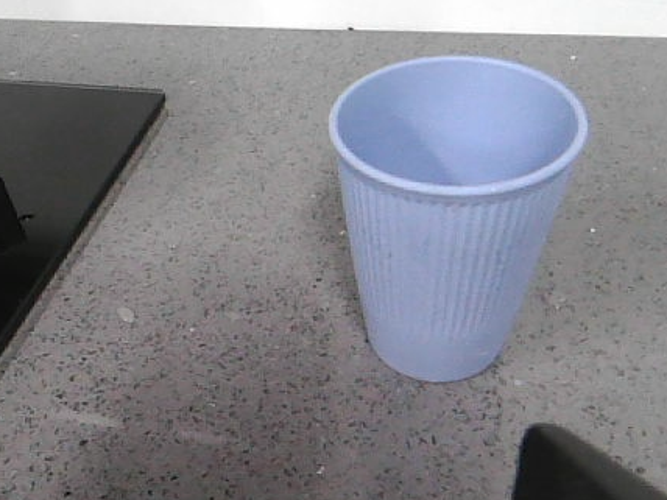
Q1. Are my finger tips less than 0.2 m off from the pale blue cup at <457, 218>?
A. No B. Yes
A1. B

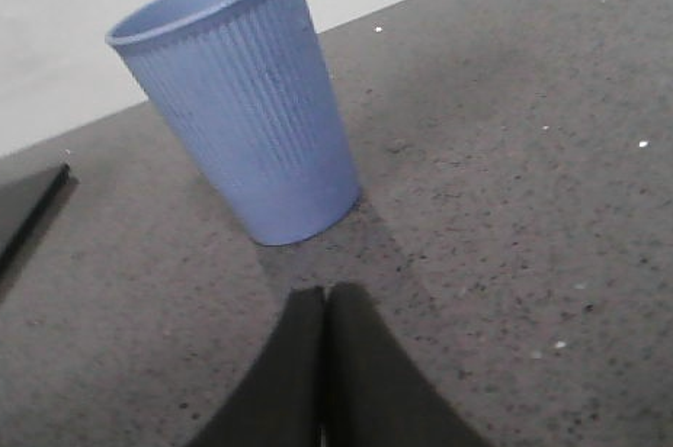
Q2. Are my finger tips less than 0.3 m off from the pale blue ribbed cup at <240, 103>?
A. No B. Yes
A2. B

